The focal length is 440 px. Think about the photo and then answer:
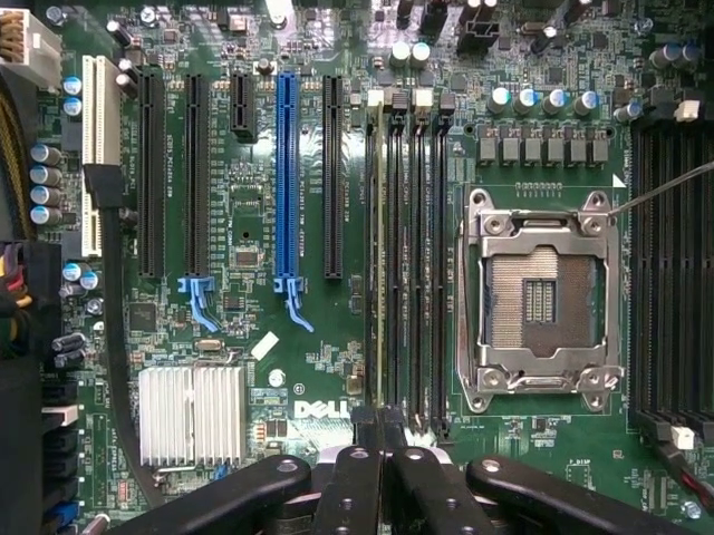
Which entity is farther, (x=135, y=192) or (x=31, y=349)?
(x=135, y=192)

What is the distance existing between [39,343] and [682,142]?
0.974 ft

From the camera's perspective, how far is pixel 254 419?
7.88 inches

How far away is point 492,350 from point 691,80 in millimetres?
159

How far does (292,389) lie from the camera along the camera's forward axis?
201 mm

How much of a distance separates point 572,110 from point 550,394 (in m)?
0.13

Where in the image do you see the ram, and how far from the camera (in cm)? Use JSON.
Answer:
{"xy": [382, 255], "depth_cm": 19.9}

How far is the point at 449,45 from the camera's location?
202 millimetres

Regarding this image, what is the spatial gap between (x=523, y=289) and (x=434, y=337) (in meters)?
0.05

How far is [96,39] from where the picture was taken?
0.20m

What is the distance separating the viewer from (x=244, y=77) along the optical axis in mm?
190

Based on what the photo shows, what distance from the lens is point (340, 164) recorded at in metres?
0.20

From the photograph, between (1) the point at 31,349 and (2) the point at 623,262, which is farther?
(2) the point at 623,262

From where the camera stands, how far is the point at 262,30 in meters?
0.20

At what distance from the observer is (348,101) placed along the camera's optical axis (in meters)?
0.20

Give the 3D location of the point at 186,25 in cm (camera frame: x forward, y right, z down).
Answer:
(19.9, -7.7, -11.4)

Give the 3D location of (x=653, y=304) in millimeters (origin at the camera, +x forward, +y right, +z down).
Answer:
(204, 139, 15)

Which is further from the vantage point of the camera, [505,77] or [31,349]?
[505,77]
